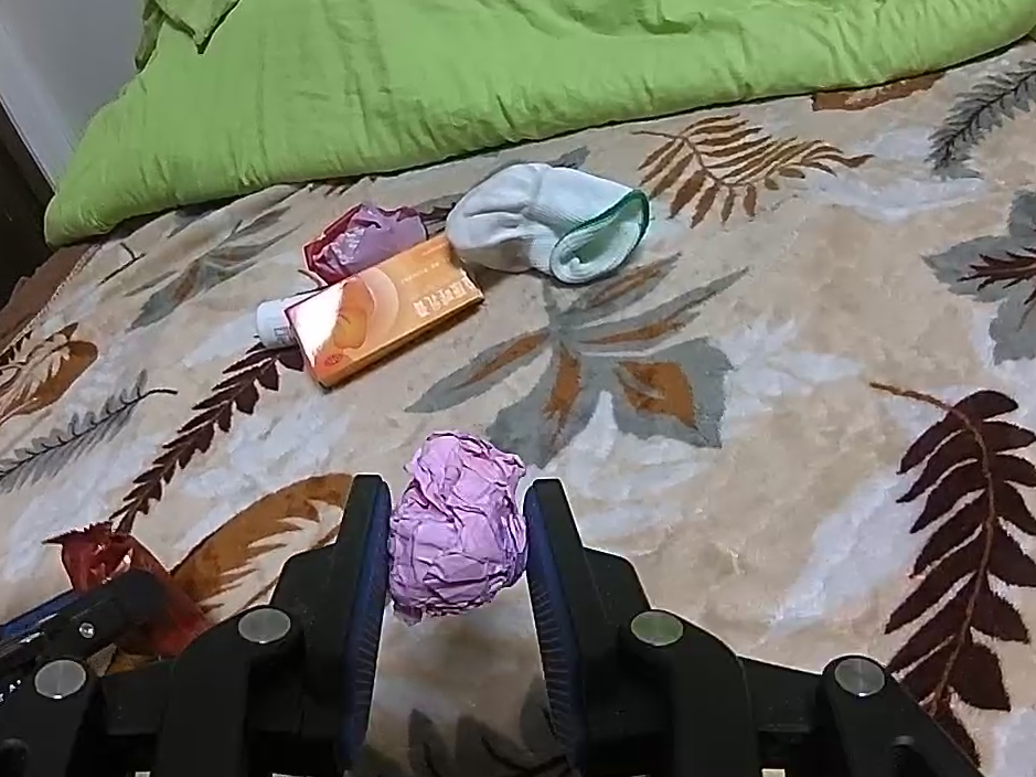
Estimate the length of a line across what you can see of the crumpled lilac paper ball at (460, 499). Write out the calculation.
Physical size ≈ 3.5 cm
Endpoints: (452, 615), (466, 433)
Apparent size = √((466 − 452)² + (615 − 433)²) = 183 px
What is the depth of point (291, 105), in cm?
60.8
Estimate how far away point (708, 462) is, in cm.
23.7
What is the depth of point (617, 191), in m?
0.334
